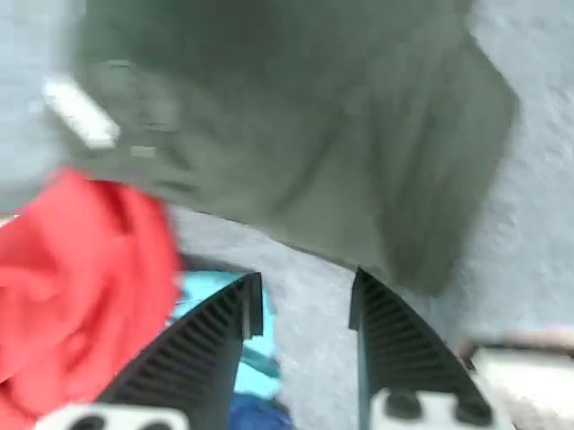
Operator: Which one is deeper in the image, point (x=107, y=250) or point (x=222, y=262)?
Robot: Point (x=222, y=262).
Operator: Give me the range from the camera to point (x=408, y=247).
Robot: ~217 millimetres.
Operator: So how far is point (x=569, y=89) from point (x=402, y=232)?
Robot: ~101 millimetres.
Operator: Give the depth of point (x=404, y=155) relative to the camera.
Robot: ~204 millimetres.
